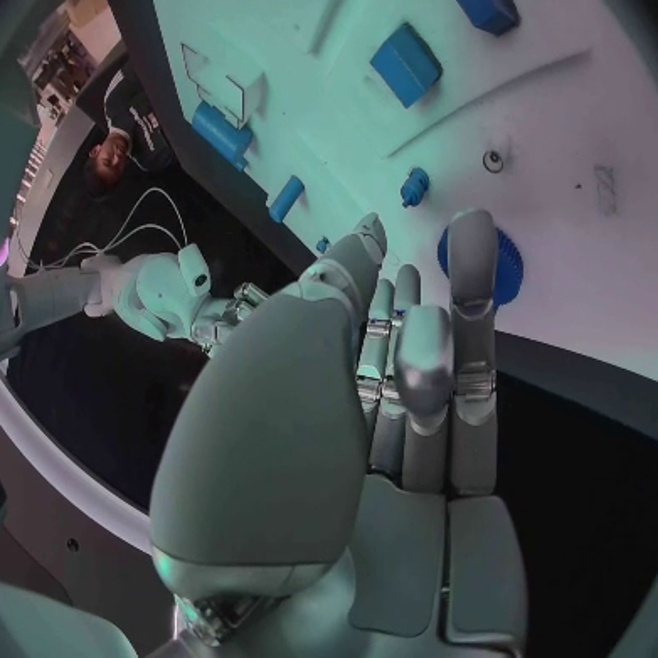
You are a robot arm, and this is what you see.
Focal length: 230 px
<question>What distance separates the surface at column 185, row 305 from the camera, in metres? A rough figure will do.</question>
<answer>0.29 metres</answer>
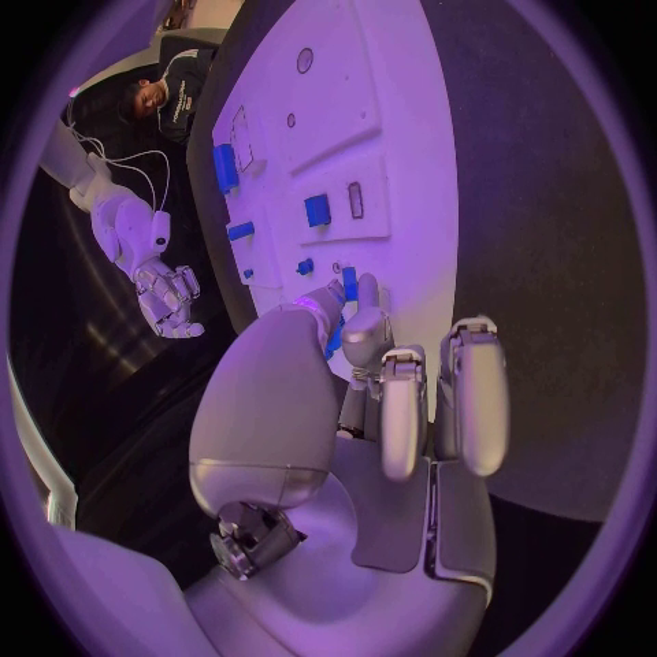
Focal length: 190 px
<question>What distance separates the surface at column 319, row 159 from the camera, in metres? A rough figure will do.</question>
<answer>0.15 metres</answer>
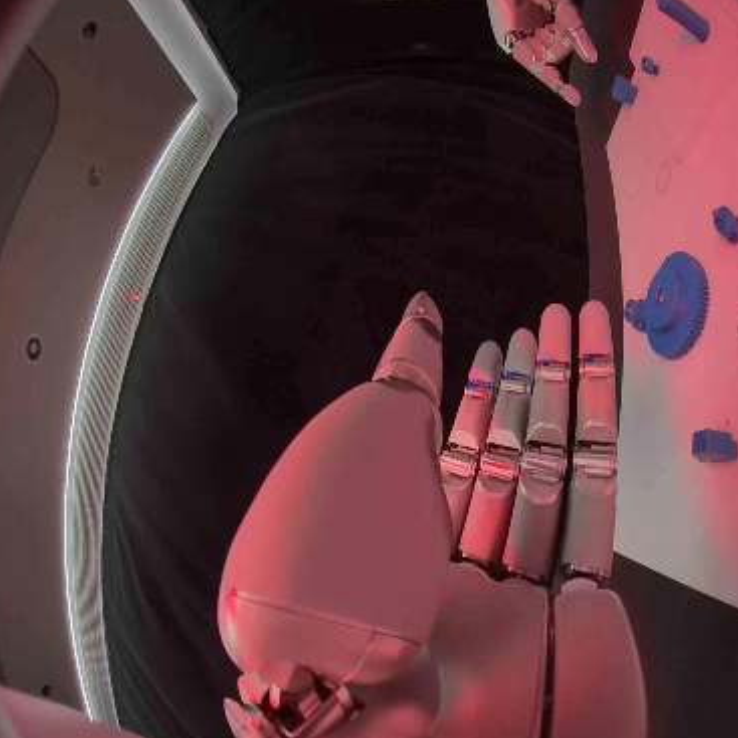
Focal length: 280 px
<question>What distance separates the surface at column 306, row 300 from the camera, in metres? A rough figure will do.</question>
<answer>0.68 metres</answer>
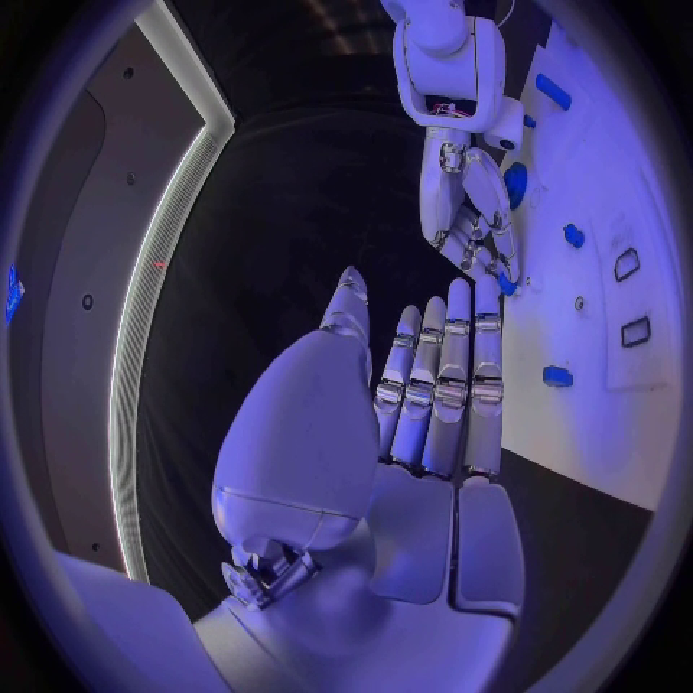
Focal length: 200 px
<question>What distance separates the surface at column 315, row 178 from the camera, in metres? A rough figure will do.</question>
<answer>0.69 metres</answer>
